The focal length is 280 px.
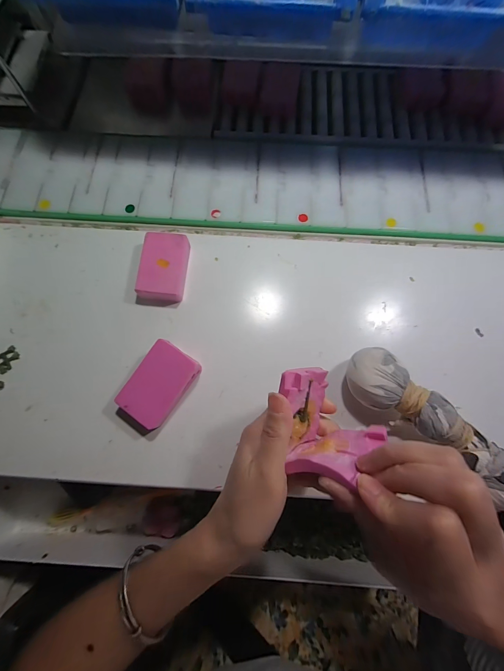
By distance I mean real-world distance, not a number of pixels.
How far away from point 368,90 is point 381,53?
16.4 centimetres

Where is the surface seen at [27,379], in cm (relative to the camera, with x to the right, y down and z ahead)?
(-21.5, 4.2, 26.6)

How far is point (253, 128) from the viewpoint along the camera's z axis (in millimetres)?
352

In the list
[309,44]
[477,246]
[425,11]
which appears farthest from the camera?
[477,246]

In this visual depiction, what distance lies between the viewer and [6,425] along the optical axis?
25.6 cm

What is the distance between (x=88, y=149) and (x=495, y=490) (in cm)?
51.8

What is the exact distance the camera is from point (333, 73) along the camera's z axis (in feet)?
1.23

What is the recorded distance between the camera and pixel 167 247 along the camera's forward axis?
279mm

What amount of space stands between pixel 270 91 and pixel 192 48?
15.1cm

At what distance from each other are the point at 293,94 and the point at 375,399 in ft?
1.26

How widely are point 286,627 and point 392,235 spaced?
427 millimetres

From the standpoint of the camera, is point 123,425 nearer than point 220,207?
Yes

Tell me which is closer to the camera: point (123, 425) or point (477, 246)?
point (123, 425)

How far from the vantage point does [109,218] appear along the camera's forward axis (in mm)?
308

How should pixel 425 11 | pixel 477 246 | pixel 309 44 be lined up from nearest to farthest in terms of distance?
pixel 425 11 → pixel 309 44 → pixel 477 246

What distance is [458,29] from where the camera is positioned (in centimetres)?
21.0

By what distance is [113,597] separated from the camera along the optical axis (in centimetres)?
19.8

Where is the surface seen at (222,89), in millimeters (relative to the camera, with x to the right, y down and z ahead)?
(-38, -310, 349)

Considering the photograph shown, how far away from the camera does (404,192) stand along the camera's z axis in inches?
12.29

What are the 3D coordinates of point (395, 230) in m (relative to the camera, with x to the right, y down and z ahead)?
(0.157, -0.115, 0.302)

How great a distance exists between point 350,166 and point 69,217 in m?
0.33

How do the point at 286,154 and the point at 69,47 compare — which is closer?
the point at 69,47

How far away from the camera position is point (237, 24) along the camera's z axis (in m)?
0.23
